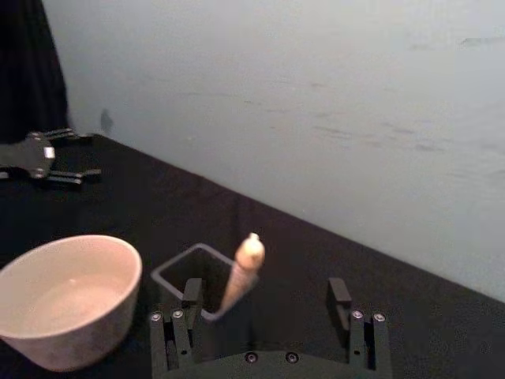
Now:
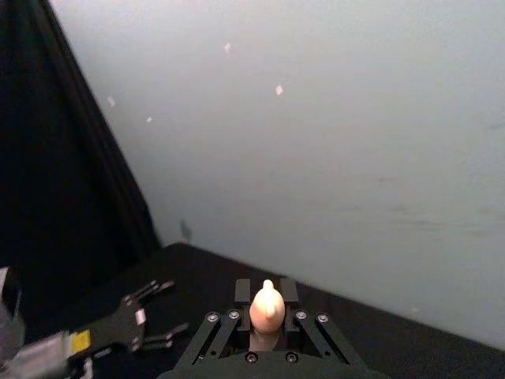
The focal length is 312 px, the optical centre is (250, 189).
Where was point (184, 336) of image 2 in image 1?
[95, 181]
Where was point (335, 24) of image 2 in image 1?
out of view
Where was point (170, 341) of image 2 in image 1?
[79, 179]
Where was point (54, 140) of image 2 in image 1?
out of view
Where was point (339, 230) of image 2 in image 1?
[264, 131]
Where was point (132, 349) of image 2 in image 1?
[35, 176]
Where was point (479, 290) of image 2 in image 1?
[360, 194]
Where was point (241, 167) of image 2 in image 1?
[185, 54]
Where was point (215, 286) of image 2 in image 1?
[128, 172]
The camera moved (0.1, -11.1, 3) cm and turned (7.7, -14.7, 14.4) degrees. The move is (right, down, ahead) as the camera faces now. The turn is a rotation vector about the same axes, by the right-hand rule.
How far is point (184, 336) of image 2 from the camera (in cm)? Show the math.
In image 1: (95, 181)
Lens distortion: small
With the camera's turn undone = (95, 181) rotated by (-7.7, 14.7, -14.4) degrees = (191, 248)
Parallax in y = 248 − 336 = -88 px
Pixels from centre = 248 − 189 = 59 px
Depth = (focal length × move down − pixels from centre × move ahead) / parallax = (312 × (-11.1) − 59 × 3) / (-88) = (-3463.2 − 177) / (-88) = -3640.2 / (-88) = 41.4 cm
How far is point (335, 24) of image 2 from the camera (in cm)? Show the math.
In image 1: out of view, so can't triangulate
Depth ≈ 35.4 cm
